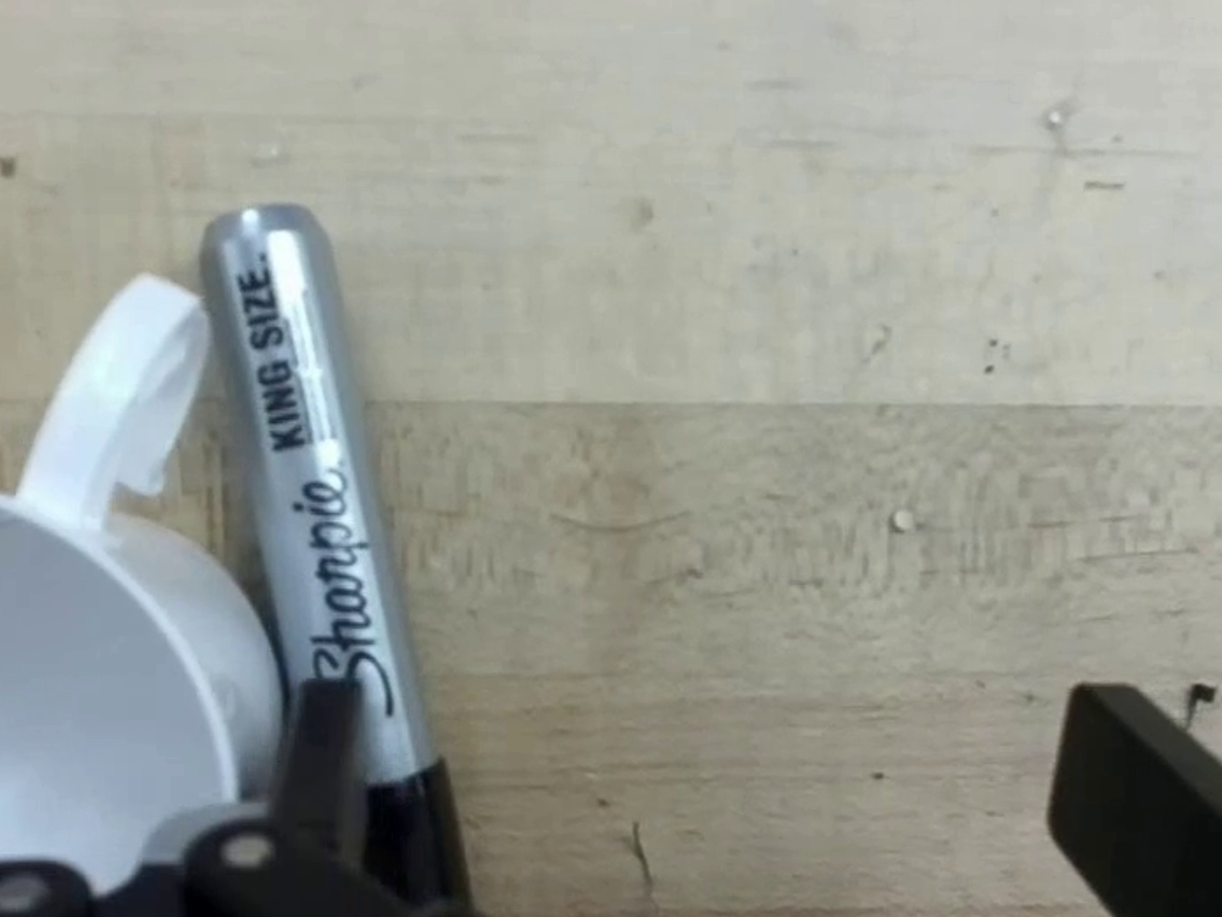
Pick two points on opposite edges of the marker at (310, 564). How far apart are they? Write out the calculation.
True span ≈ 2.0 cm
Edge pixels: (262, 575), (390, 546)
Span in the image = √((390 − 262)² + (575 − 546)²) = 131 px
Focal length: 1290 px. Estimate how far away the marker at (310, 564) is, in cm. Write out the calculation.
Distance from the camera = focal length × true span ÷ span in the image = 1290 × 2.0 ÷ 131 = 19.7 cm
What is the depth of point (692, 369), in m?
0.22
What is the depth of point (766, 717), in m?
0.22
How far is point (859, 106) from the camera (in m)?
0.21
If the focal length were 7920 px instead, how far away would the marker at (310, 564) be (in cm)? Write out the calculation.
Distance from the camera = focal length × true span ÷ span in the image = 7920 × 2.0 ÷ 131 = 120.9 cm
